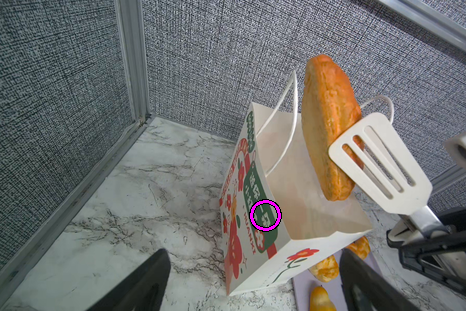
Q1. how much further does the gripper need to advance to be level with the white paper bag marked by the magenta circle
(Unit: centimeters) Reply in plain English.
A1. 7.9 cm.

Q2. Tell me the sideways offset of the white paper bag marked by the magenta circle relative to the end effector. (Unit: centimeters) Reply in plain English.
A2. It's 1.6 cm to the right.

